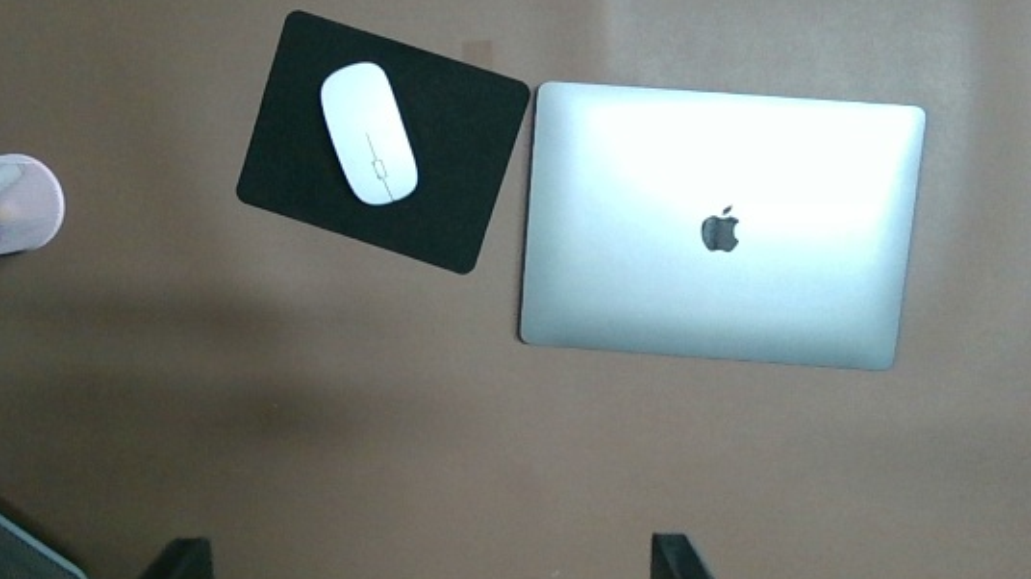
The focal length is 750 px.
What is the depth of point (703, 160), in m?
0.588
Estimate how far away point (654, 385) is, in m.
0.616
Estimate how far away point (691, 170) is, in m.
0.589
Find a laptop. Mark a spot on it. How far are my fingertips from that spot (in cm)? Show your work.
Where the fingertips would meet: pixel (436, 551), depth ≈ 16.4 cm
Laptop: pixel (704, 224), depth ≈ 59.3 cm
Ahead = object depth − fingertip depth = 59.3 − 16.4 = 42.9 cm
Right of the fingertips ≈ 18.7 cm
Down from the fingertips ≈ -9.9 cm
Distance = √(ahead² + right² + down²) = √(42.9² + 18.7² + (-9.9)²) = 47.8 cm
